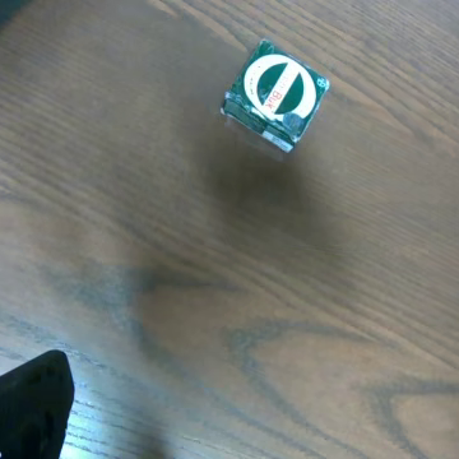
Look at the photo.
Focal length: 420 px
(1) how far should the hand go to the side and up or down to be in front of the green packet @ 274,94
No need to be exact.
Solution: Right 1 centimeter and up 3 centimeters
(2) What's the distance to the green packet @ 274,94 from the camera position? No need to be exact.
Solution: About 30 centimeters
